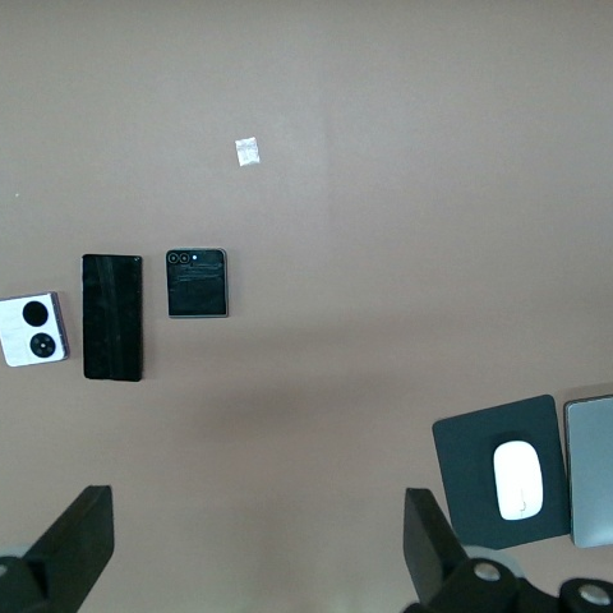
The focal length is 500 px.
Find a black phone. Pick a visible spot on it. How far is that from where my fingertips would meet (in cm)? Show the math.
Where the fingertips would meet: pixel (260, 499), depth: about 16.4 cm
Black phone: pixel (113, 277), depth: about 59.7 cm
Forward = object depth - fingertip depth = 59.7 - 16.4 = 43.3 cm
Right of the fingertips: about -20.5 cm
Down from the fingertips: about -10.4 cm
Total distance = sqrt(forward^2 + right^2 + down^2) = sqrt(43.3^2 + (-20.5)^2 + (-10.4)^2) = 49.0 cm
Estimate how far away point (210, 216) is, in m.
0.597
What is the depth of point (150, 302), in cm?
61.5
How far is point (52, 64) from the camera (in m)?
0.563
